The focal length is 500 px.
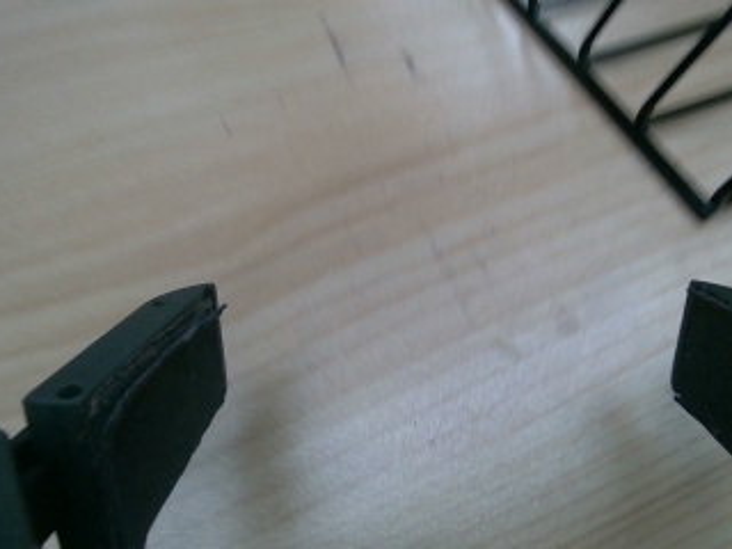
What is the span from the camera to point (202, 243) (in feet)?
0.465

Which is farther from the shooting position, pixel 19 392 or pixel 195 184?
pixel 195 184

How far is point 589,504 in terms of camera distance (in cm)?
10.3

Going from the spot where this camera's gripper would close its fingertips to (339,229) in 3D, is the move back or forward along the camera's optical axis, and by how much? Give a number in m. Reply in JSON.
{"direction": "forward", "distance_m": 0.027}

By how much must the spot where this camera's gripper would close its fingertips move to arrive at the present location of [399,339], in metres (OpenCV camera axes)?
(-0.008, 0.009, 0.011)

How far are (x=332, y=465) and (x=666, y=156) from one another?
12.7 cm

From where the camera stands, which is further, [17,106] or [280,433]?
[17,106]

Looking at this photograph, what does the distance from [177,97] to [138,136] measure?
1.9 centimetres

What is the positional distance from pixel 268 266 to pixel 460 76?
0.091 m

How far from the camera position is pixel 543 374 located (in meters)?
0.117

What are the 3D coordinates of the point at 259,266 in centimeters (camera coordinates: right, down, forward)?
(-2.9, -0.2, 13.7)

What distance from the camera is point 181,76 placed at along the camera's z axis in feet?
0.570

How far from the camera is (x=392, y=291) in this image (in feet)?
0.428

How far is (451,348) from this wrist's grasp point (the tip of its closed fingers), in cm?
1.5

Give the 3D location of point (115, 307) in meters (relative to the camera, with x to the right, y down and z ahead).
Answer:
(-0.066, 0.009, 0.134)

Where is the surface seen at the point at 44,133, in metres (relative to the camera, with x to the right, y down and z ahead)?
(-0.103, -0.045, 0.165)

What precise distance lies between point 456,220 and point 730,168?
0.083m

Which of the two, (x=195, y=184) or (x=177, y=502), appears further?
(x=195, y=184)

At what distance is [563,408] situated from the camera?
11.3 centimetres

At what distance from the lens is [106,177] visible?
0.155 m

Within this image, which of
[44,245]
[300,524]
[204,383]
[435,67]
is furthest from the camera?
[435,67]

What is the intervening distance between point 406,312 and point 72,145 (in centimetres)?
12.0

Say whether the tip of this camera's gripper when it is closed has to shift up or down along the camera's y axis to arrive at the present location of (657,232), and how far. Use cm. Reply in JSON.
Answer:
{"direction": "up", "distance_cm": 1.9}

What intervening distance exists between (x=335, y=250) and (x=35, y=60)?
13.8 centimetres

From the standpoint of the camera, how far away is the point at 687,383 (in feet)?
0.281

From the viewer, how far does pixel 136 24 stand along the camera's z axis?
19.0 cm

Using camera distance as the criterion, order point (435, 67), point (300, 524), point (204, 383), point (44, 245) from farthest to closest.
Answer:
point (435, 67)
point (44, 245)
point (300, 524)
point (204, 383)
